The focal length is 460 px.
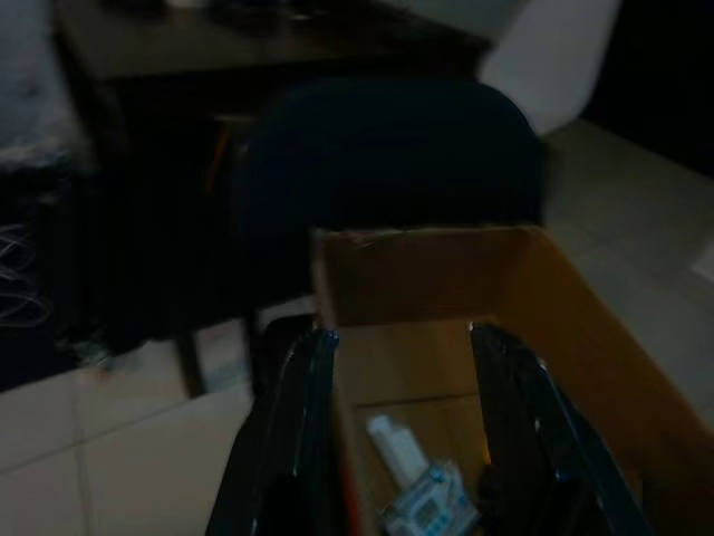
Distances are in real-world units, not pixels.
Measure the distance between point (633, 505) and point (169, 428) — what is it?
1.00 metres

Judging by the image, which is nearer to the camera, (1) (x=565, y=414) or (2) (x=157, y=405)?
(1) (x=565, y=414)

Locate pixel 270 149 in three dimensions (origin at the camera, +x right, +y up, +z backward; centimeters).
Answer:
(-9.7, 12.5, -48.5)

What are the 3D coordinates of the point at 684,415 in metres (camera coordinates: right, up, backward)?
(0.279, -0.129, -0.397)

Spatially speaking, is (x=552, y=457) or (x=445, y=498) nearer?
(x=552, y=457)

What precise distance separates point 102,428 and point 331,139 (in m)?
0.78

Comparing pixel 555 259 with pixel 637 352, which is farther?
pixel 555 259

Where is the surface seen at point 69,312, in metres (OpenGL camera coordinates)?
(-0.613, -0.095, -0.954)

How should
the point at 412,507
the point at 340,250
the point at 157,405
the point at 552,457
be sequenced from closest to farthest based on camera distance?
the point at 552,457 < the point at 412,507 < the point at 340,250 < the point at 157,405

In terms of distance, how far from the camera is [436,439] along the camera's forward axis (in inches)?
20.78

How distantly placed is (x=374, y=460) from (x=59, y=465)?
694mm

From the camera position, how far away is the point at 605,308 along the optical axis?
48.1 cm

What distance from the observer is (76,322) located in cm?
93.7

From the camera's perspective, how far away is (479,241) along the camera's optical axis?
1.916 ft

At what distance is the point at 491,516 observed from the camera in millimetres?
447

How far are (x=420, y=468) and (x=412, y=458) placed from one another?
0.043 feet

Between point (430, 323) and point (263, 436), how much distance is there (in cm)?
60.1

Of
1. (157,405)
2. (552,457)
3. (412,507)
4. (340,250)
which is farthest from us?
(157,405)

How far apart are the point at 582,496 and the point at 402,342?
1.873 feet

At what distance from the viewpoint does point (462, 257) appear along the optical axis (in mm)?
595

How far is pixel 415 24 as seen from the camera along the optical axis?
85.9 centimetres

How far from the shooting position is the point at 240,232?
0.50m

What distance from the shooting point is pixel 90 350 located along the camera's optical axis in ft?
3.12
